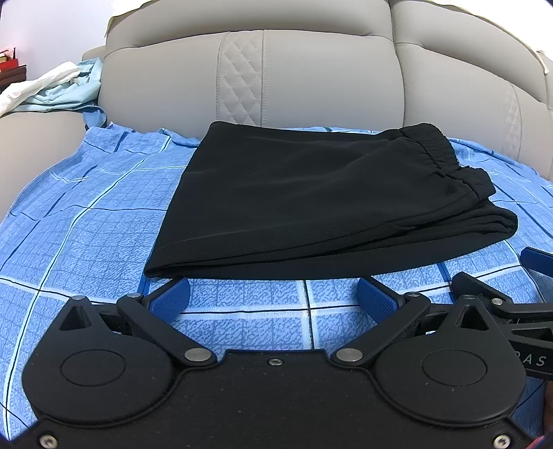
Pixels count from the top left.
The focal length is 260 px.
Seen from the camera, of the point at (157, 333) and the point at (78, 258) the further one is the point at (78, 258).
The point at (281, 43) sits 394 millimeters from the camera.
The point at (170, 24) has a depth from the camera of 388 millimeters.
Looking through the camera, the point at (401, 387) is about 42 millimeters away.
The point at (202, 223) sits 169 millimeters from the camera.
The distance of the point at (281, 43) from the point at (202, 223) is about 400 millimeters.
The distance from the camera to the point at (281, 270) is 146 millimeters.
